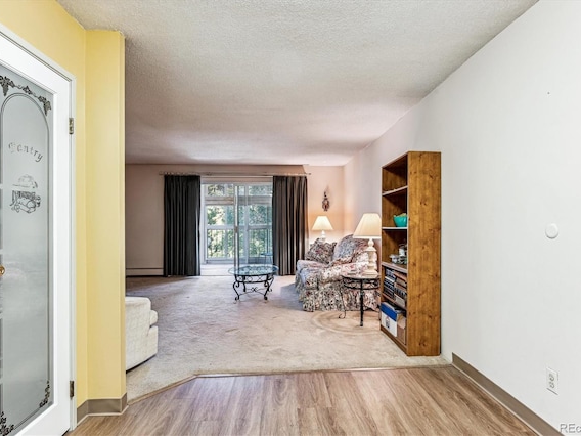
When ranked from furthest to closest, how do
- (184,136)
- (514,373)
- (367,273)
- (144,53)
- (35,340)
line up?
(184,136)
(367,273)
(144,53)
(514,373)
(35,340)

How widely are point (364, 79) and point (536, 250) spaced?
1926 millimetres

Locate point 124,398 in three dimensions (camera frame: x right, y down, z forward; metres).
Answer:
(-1.07, 1.16, 2.28)

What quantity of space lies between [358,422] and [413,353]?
1.20m

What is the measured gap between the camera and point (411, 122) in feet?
12.7

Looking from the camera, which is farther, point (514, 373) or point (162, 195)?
point (162, 195)

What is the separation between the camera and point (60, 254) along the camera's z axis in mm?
2025

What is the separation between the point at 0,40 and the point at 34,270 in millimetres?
1096

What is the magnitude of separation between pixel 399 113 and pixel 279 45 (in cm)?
203

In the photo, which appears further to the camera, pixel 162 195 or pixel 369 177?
pixel 162 195

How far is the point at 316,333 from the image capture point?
378 centimetres

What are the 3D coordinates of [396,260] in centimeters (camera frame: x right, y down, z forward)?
(109, 44, 357)

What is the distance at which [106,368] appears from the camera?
2.23 m

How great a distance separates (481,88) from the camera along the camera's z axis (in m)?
2.55

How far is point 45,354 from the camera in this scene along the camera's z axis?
1.90 meters

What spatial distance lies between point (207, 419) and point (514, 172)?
8.13ft

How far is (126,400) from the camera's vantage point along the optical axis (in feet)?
7.64

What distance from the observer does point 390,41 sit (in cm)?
241

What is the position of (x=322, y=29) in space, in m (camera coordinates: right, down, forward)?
(0.21, -1.22, 2.27)

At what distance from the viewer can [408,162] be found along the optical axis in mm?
3113

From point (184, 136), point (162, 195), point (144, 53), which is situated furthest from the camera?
point (162, 195)

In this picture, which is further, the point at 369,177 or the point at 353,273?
the point at 369,177

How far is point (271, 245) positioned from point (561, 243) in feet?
20.3
